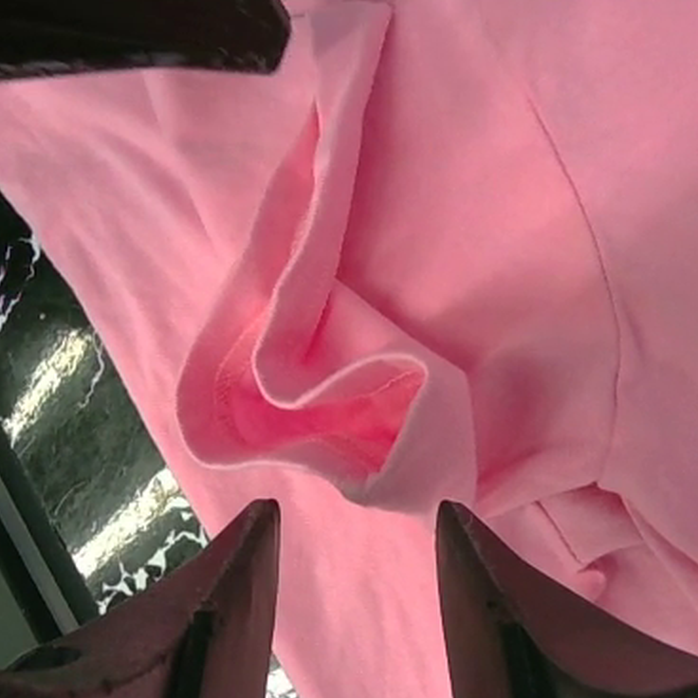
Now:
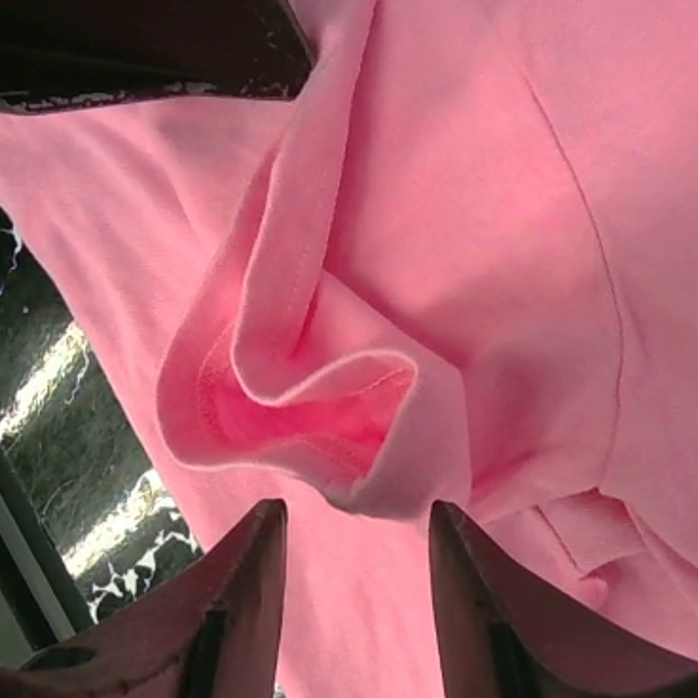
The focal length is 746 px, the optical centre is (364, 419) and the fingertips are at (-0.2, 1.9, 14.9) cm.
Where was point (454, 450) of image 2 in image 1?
[461, 448]
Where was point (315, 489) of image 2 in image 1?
[330, 484]
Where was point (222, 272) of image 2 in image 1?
[239, 281]
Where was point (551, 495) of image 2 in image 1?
[551, 490]
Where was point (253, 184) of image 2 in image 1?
[266, 197]
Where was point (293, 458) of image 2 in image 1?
[308, 456]
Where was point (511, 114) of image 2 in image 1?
[516, 133]
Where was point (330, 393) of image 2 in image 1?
[344, 395]
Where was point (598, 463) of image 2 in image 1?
[597, 460]
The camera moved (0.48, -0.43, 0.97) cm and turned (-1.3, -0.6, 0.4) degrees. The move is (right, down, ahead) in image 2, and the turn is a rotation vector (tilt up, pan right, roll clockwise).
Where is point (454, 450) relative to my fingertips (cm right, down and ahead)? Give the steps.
Same point in image 1: (461, 448)
Lens distortion: small
Without the rotation = (461, 448) rotated by (1.3, 0.6, -0.4) degrees = (469, 430)
Parallax in y = 430 - 450 = -20 px
Pixels from centre = 430 - 419 = 11 px
Depth = (focal length · move down - pixels from centre · move ahead) / parallax = (746 · (-0.43) - 11 · 0.97) / (-20) = (-320.78 - 10.67) / (-20) = -331.45 / (-20) = 16.6 cm
Right of the camera = (x - centre x) · depth / focal length = (454 - 364) · 16.6 / 746 = 2.0 cm
Down from the camera = (y - centre y) · depth / focal length = (450 - 419) · 16.6 / 746 = 0.7 cm
From the fingertips = (right, down, depth) - fingertips = (2.0, 0.7, 16.6) - (-0.2, 1.9, 14.9) = (2.2, -1.2, 1.7) cm
Between the fingers? no
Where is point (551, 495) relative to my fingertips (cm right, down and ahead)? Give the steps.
Same point in image 1: (551, 490)
Lens distortion: small
Without the rotation = (551, 490) rotated by (1.3, 0.6, -0.4) degrees = (559, 472)
Parallax in y = 472 - 495 = -23 px
Pixels from centre = 472 - 419 = 53 px
Depth = (focal length · move down - pixels from centre · move ahead) / parallax = (746 · (-0.43) - 53 · 0.97) / (-23) = (-320.78 - 51.41) / (-23) = -372.19 / (-23) = 16.2 cm
Right of the camera = (x - centre x) · depth / focal length = (551 - 364) · 16.2 / 746 = 4.1 cm
Down from the camera = (y - centre y) · depth / focal length = (495 - 419) · 16.2 / 746 = 1.7 cm
From the fingertips = (right, down, depth) - fingertips = (4.1, 1.7, 16.2) - (-0.2, 1.9, 14.9) = (4.3, -0.2, 1.3) cm
Between the fingers? maybe
